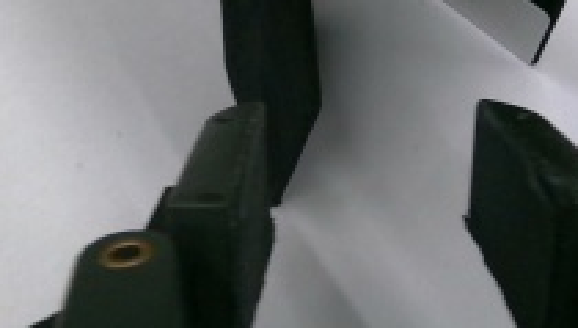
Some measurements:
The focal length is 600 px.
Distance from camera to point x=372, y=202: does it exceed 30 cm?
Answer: no
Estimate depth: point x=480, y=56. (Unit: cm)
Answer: Depth: 17.9 cm.
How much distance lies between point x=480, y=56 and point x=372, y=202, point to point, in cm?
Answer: I'd say 6.1 cm.
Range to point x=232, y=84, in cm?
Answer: Estimated at 16.9 cm.
